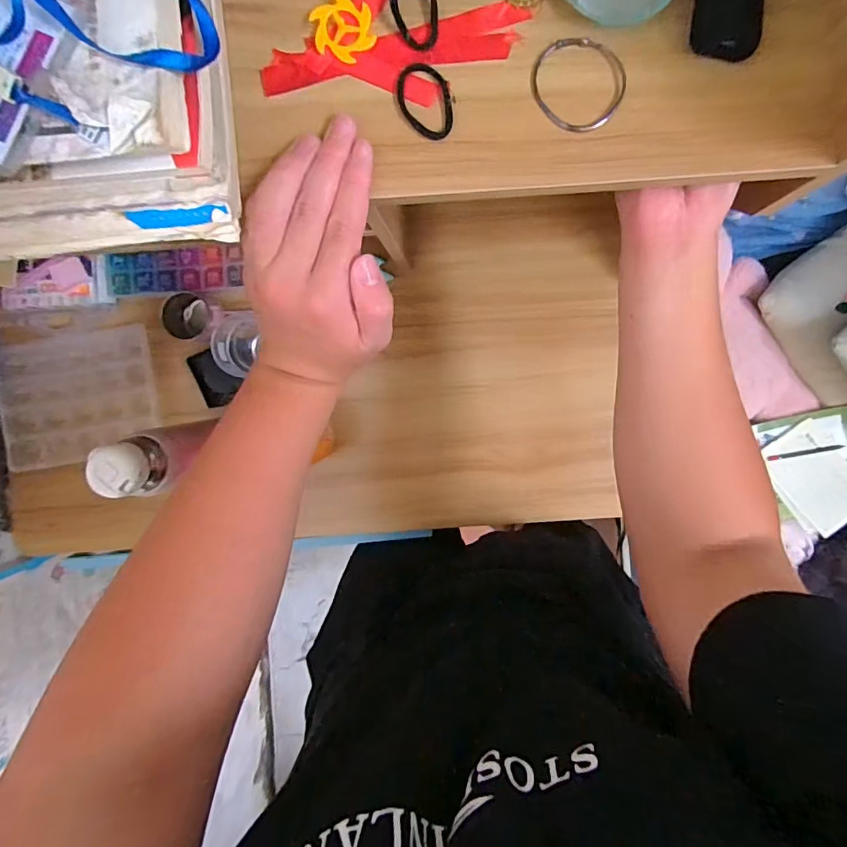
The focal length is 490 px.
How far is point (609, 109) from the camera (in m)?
0.301
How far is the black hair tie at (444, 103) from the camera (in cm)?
30.4
